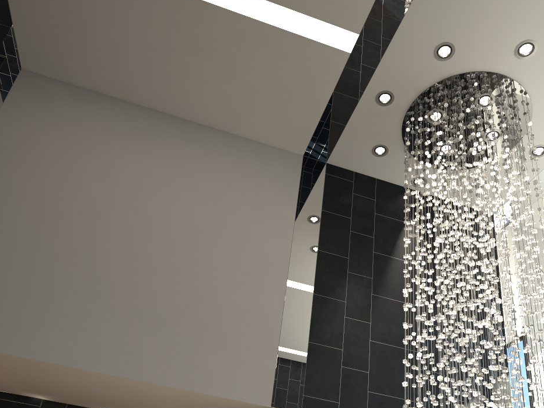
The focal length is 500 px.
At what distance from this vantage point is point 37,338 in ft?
13.7

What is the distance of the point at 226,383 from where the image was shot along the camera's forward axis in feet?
14.3

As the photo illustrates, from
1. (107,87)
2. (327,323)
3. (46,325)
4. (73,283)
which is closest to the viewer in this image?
(46,325)

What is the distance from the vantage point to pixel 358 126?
19.3 ft

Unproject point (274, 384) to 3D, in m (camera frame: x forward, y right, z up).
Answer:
(4.47, 0.02, -1.66)

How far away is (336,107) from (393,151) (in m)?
0.90

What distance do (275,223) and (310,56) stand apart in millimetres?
1670

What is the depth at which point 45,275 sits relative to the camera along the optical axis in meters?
4.54

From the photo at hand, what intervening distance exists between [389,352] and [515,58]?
301 cm

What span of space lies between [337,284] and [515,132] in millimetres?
2508

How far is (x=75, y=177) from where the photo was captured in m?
5.26

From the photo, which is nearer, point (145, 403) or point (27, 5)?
point (145, 403)

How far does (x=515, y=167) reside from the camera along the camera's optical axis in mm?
6027

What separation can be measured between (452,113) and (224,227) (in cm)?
256

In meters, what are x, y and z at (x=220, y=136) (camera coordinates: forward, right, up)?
(6.14, -0.59, 0.75)

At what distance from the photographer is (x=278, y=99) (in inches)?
227

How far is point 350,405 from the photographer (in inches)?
178

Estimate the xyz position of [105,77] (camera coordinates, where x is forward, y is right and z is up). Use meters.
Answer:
(5.85, -1.78, 1.31)

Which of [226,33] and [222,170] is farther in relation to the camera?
[222,170]

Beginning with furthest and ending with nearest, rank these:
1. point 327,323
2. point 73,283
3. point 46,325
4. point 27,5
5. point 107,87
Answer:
point 107,87, point 27,5, point 327,323, point 73,283, point 46,325

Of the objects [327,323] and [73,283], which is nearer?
[73,283]

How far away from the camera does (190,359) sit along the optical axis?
14.5 ft

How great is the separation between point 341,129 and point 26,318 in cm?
380
